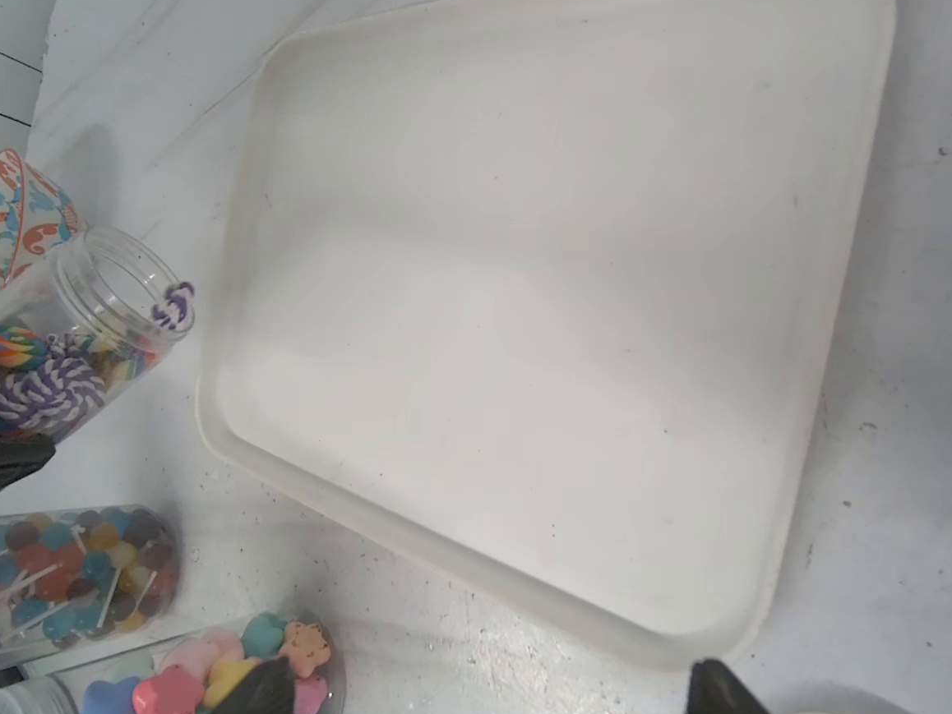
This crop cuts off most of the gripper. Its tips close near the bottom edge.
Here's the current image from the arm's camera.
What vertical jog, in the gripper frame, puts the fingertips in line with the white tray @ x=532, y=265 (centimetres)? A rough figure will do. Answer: 3 centimetres up
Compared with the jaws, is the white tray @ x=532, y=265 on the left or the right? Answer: Right
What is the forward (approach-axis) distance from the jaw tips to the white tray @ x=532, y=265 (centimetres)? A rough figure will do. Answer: 15 centimetres
